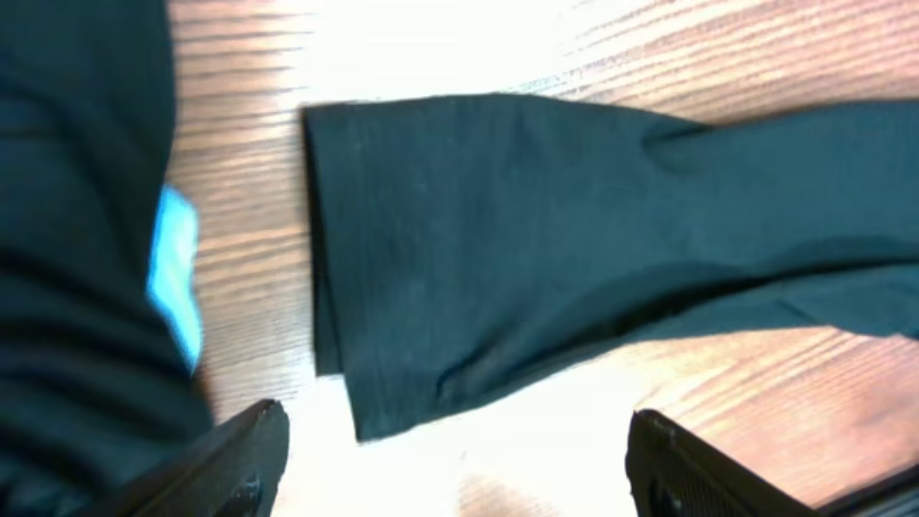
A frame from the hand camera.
### Tell me whether the black fabric at <550, 230> is left or right of the end effector. Tell me briefly.
Hmm, right.

### I'd like the distance from the camera to the black fabric at <550, 230>. Roughly is fine. Answer in a sentence.
It's about 26 cm away.

